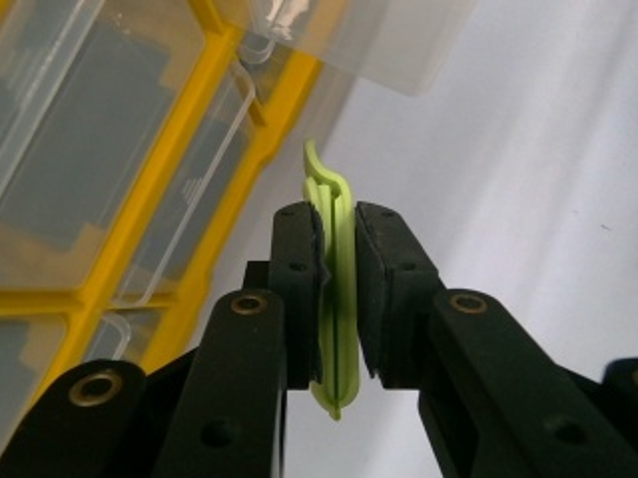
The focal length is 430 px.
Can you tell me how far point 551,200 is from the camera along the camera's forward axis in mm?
276

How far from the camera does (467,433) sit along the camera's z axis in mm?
66

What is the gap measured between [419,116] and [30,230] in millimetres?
234

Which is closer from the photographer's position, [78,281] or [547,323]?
[78,281]

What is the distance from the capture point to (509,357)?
6.1 cm

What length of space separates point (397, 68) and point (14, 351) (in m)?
0.17

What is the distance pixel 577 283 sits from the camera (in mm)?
268

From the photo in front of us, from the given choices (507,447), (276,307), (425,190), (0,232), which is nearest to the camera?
(507,447)

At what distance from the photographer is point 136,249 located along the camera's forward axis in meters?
0.18

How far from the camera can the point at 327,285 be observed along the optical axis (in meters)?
0.10

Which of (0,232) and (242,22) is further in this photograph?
(242,22)

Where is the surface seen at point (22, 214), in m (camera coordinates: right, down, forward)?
(-0.090, -0.008, 0.128)

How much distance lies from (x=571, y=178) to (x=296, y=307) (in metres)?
0.26

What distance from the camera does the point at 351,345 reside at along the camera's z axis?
0.10 metres

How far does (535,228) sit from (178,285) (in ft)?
0.73

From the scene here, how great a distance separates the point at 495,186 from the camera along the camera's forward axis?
279 millimetres

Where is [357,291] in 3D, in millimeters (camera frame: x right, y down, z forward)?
(9, 12, 97)

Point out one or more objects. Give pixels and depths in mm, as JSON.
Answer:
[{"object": "thin lime-green clip", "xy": [335, 289], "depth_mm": 98}]
